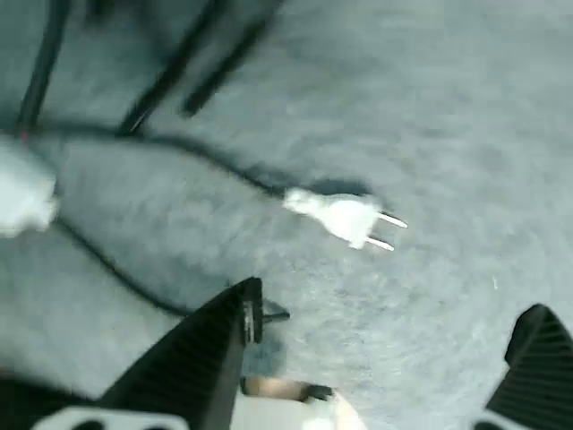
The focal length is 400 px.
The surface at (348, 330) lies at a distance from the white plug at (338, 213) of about 7.1 cm.
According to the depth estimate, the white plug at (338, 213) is 18.0 cm from the camera.
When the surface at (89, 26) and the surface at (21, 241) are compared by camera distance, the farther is the surface at (21, 241).
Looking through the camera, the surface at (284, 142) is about 17.5 cm away.
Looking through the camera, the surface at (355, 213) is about 18.0 cm away.
